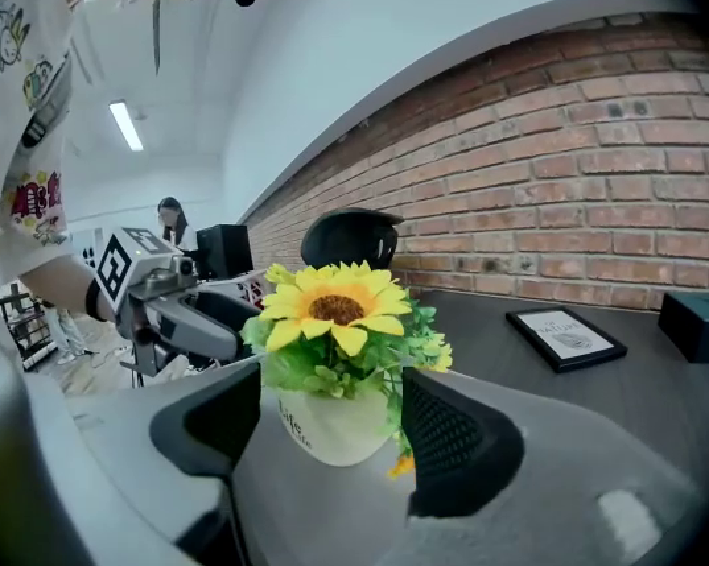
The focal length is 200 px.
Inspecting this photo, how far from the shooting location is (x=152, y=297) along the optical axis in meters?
0.133

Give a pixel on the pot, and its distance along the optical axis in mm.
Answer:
(332, 422), 128 mm

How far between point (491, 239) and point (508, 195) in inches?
4.76

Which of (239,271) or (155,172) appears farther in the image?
(155,172)

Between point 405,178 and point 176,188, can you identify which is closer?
point 405,178

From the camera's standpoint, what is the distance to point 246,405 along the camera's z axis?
70 mm

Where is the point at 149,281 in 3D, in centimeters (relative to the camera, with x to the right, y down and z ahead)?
(-19.8, 0.1, 13.7)

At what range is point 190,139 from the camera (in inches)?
81.83

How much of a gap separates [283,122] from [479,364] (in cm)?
135.8

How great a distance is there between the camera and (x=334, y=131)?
692 millimetres

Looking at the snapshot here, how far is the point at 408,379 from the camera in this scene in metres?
0.085

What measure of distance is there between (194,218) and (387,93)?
397.5 cm

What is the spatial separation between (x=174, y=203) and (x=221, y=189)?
96.74 inches

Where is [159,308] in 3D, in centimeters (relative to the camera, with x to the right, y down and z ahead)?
(-16.8, 2.4, 12.6)

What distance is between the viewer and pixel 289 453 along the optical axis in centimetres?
14.7

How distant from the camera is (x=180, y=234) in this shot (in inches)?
48.32

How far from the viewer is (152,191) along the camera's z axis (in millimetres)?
2218

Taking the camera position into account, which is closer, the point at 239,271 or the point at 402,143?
the point at 402,143
